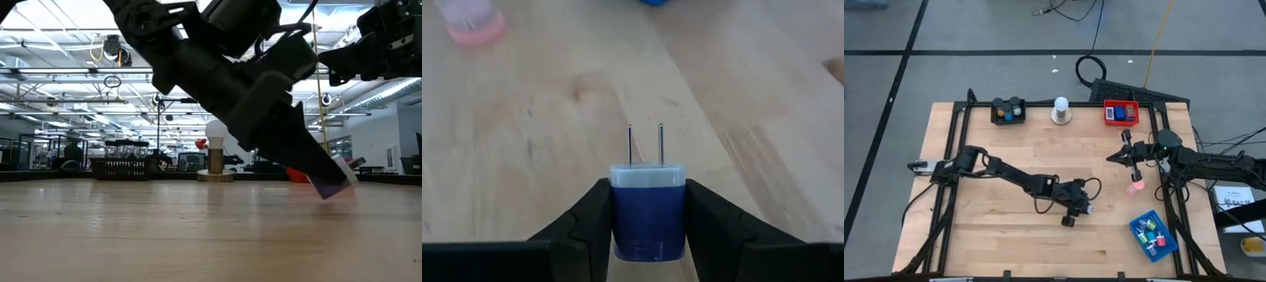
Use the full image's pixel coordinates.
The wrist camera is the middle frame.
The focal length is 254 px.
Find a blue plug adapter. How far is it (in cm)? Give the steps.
Location: (648, 211)
Edge pixels: (613, 196), (684, 191)
Apparent size = √((684 - 613)² + (196 - 191)²) = 71 px
Physical size ≈ 2.6 cm
Distance from the camera = focal length × physical size / apparent size = 254 × 2.6 / 71 = 9.3 cm
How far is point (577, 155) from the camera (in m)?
0.145
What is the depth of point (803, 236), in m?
0.117
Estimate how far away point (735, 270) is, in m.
0.062
